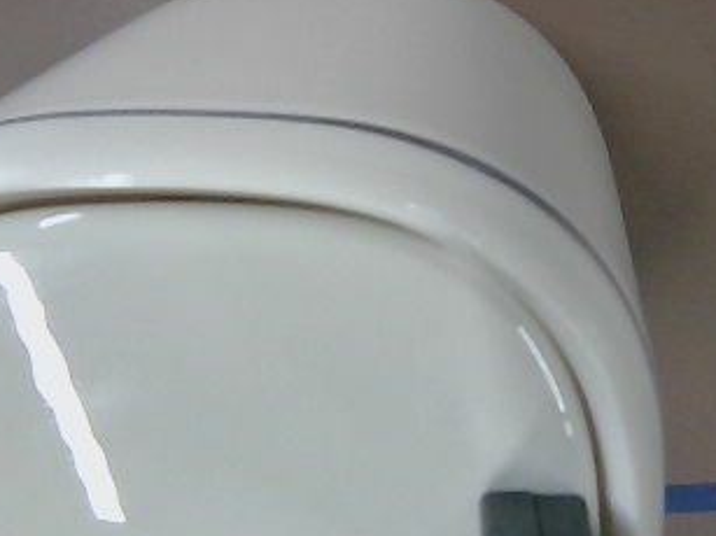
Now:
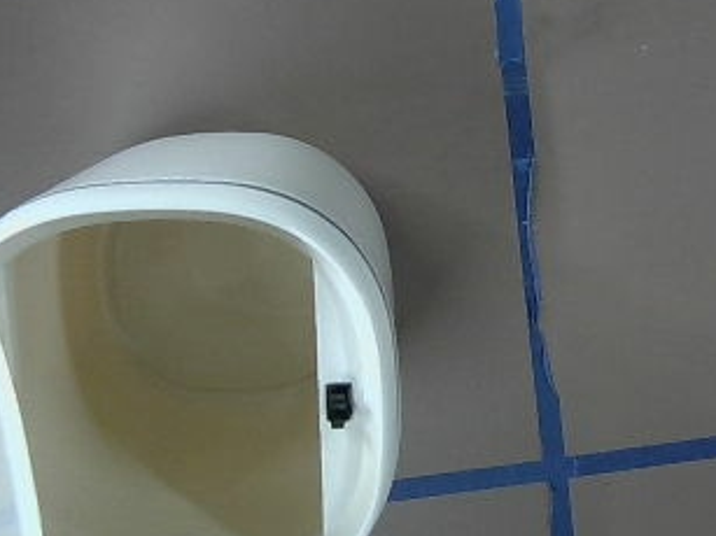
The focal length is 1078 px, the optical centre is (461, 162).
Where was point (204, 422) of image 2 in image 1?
hidden
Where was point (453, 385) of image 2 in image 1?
[688, 368]
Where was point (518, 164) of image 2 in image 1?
out of view
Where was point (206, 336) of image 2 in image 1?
hidden
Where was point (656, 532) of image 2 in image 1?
out of view
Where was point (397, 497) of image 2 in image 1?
hidden
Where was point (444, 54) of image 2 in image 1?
out of view
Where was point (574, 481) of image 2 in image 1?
out of view
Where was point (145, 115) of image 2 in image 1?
out of view
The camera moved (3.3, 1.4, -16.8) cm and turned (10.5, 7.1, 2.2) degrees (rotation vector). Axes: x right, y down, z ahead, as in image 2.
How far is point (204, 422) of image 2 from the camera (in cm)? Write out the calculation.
Match in image 1: hidden, so can't triangulate
Depth by eye ≈ 42.9 cm
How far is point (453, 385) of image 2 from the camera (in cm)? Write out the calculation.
Match in image 1: (688, 368)
Lens distortion: small
Corrected for the turn = (688, 368) rotated by (-10.5, -7.1, -2.2) degrees = (571, 570)
Parallax in y = 570 − 385 = 185 px
Pixels from centre = 570 − 162 = 408 px
Depth = (focal length × move down − pixels from centre × move ahead) / parallax = (1078 × 1.4 − 408 × (-16.8)) / 185 = (1509.2 − (-6854.4)) / 185 = 8363.6 / 185 = 45.2 cm
